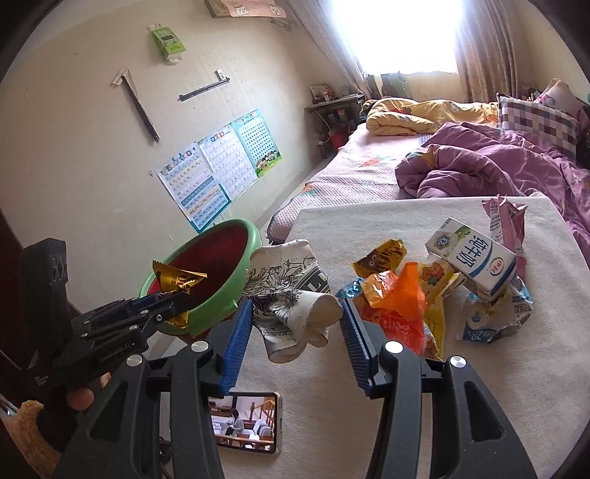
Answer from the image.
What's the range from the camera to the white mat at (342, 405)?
about 0.184 m
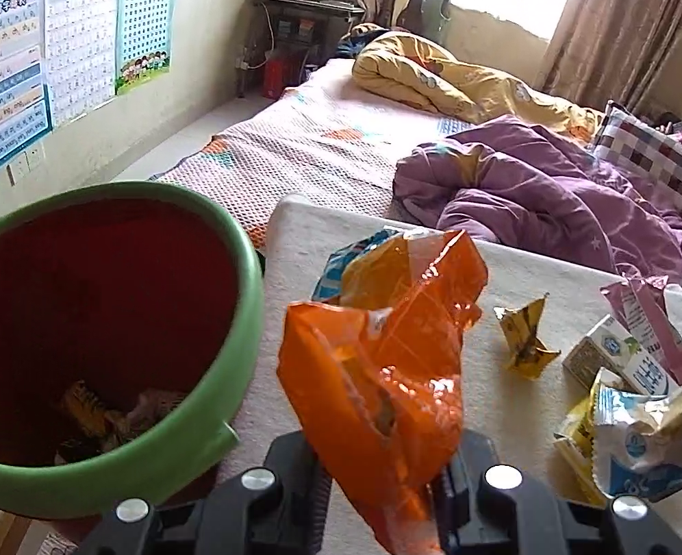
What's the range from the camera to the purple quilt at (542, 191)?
about 0.839 m
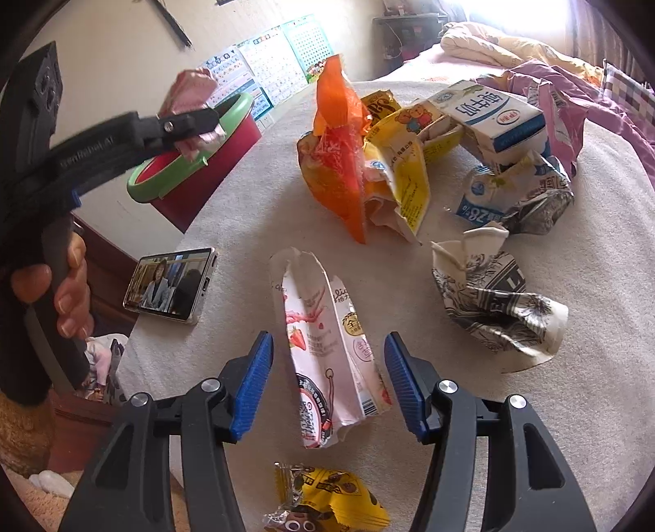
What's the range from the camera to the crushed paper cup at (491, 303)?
about 0.097 m
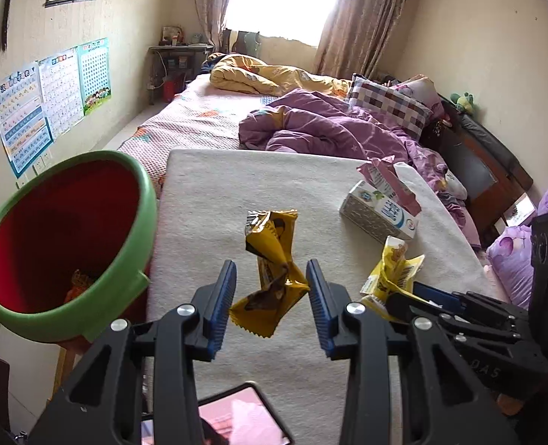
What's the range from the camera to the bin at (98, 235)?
about 0.291 m
